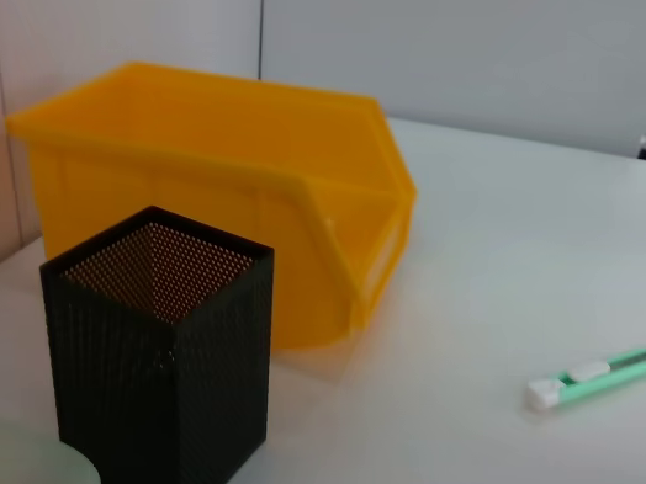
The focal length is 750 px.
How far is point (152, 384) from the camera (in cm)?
29.2
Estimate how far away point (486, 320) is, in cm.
46.9
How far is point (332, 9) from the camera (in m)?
0.79
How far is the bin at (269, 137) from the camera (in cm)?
46.5
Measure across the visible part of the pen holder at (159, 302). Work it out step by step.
Real span: about 9.6 cm
Edge pixels: (51, 356), (269, 356)
Span in the image = 269 - 51 = 218 px
